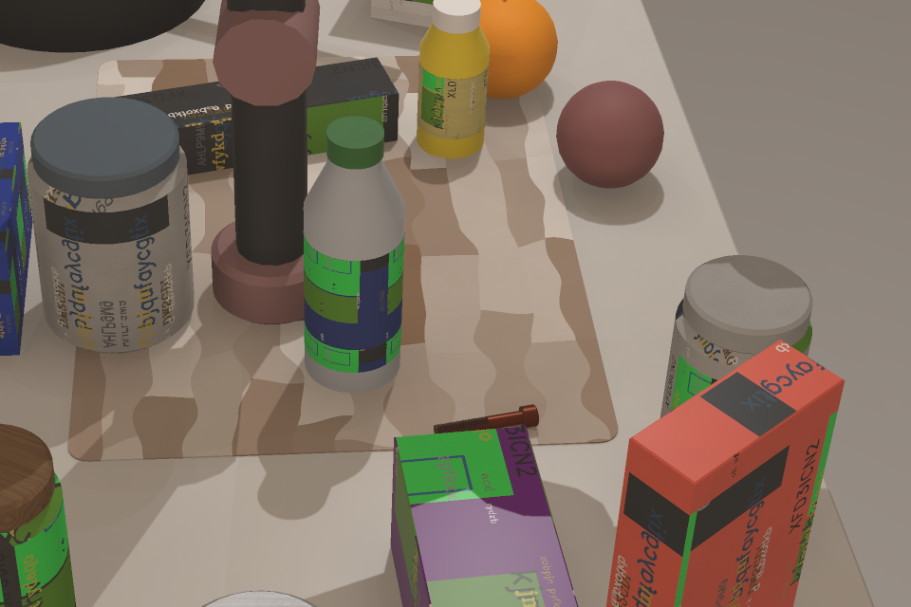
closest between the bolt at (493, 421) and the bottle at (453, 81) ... the bolt
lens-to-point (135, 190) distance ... 101.9 cm
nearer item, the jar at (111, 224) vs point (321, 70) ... the jar at (111, 224)
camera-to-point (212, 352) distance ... 109.1 cm
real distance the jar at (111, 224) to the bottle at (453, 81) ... 28.1 cm
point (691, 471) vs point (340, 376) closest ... point (691, 471)
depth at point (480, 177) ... 123.5 cm
